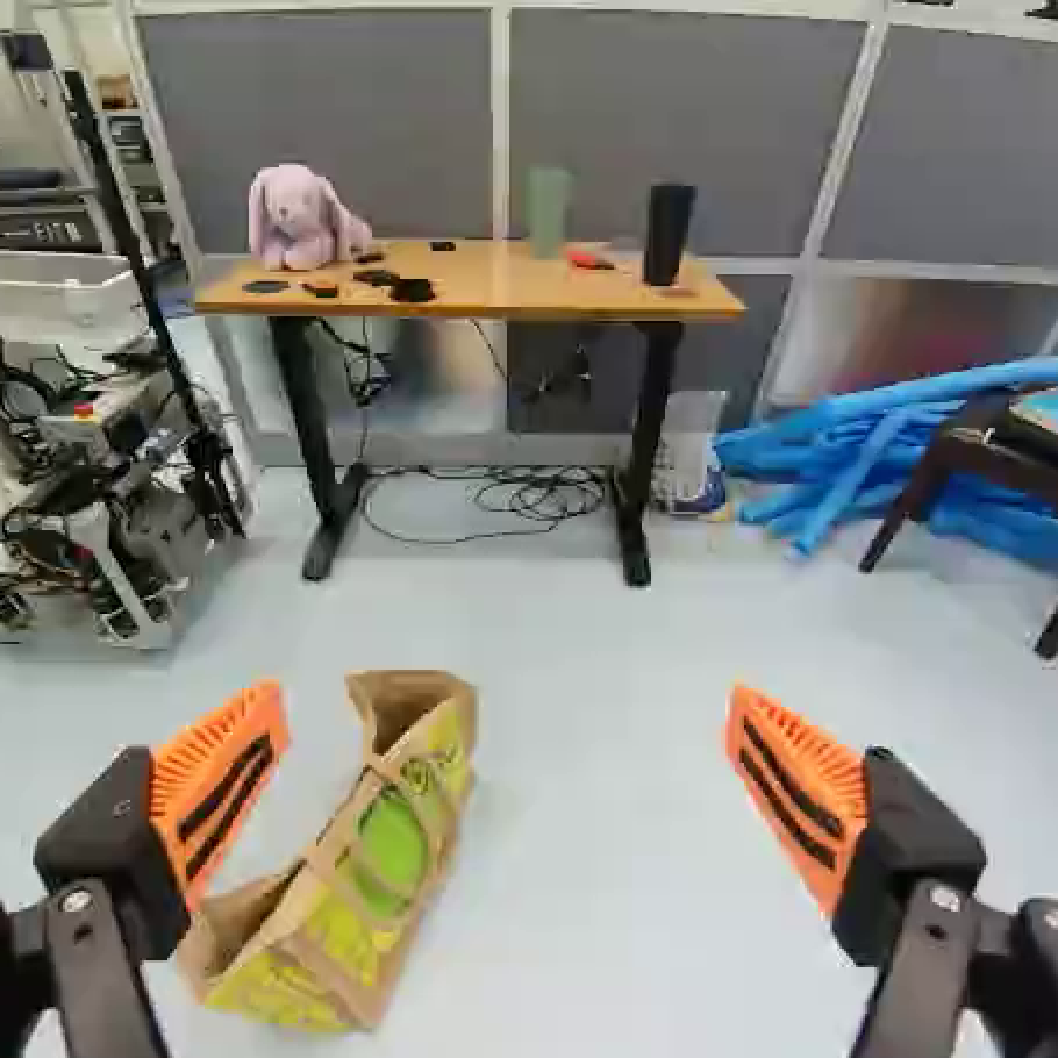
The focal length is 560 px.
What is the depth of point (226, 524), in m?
1.42
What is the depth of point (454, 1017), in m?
0.78
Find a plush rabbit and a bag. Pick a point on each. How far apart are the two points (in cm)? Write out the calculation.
Plush rabbit: pixel (305, 231), depth ≈ 105.3 cm
Bag: pixel (301, 947), depth ≈ 61.2 cm
Gap across the image ≈ 108.3 cm
Depth gap = 105.3 - 61.2 = 44.1 cm
Distance = √(gap across the image² + depth gap²) = √(108.3² + 44.1²) = 116.9 cm
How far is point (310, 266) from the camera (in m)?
1.08
